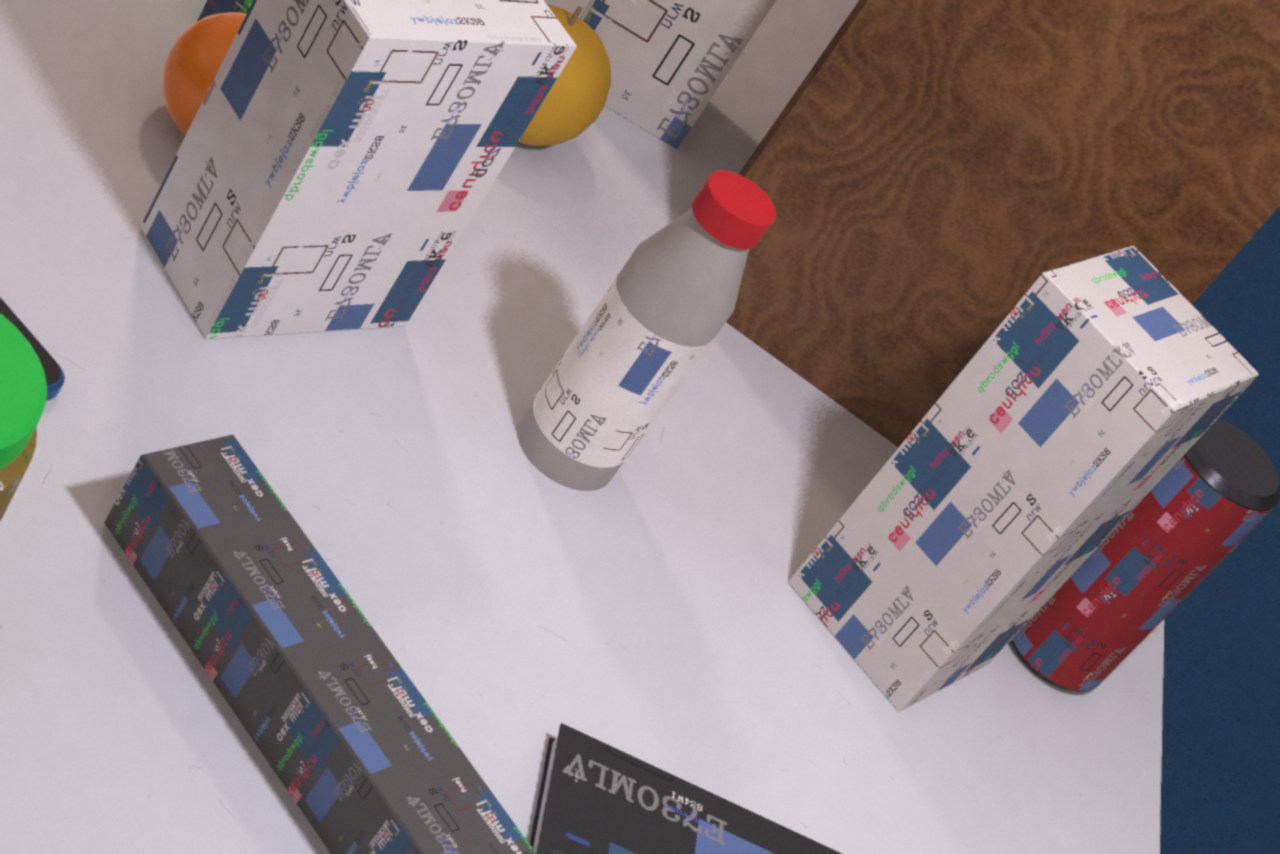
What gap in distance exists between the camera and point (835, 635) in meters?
0.986

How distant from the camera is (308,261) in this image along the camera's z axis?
0.914m

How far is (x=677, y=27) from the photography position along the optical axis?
1.161 m

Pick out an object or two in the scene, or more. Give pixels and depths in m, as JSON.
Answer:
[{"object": "box", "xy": [346, 157], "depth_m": 0.875}, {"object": "bottle", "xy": [644, 336], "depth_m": 0.917}]

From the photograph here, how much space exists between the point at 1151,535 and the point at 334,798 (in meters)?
0.390

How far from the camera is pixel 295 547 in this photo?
0.808 meters

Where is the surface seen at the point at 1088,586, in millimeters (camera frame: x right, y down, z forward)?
(193, 69, 1009)

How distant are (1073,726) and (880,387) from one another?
0.601 ft

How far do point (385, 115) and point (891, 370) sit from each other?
0.322 m

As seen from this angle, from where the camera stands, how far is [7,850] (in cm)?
71.3

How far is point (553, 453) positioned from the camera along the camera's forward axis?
95.9cm

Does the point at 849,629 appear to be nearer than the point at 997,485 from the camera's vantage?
No

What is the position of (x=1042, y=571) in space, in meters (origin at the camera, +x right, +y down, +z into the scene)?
(0.162, 0.058, 0.941)

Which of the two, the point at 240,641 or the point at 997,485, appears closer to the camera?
the point at 240,641

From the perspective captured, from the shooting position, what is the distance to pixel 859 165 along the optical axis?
1.050 metres

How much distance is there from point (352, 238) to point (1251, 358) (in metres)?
2.500

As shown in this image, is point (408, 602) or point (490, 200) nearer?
point (408, 602)

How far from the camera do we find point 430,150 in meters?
0.900
